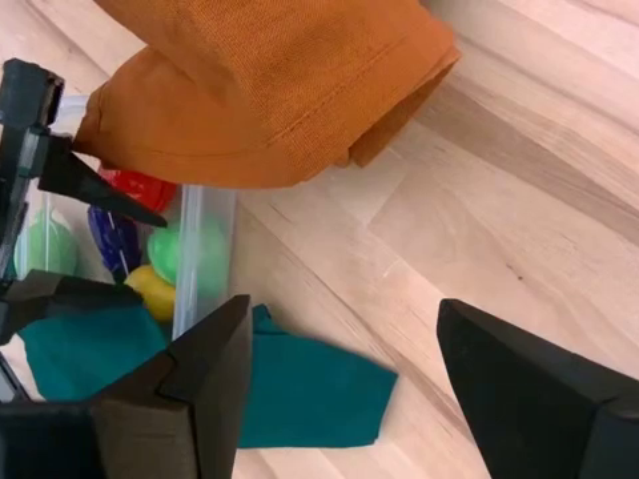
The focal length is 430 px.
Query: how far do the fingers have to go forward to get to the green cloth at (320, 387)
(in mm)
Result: 138 mm more.
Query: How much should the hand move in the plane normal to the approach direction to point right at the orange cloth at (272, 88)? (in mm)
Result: You'd move 18 mm to the left and 55 mm up.
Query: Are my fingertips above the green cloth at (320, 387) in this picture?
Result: Yes.
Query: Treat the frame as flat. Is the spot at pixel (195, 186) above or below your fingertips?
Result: In the frame, the spot at pixel (195, 186) is above the fingertips.
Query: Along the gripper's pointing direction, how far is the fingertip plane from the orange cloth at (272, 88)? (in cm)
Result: I'd say 1.7 cm.
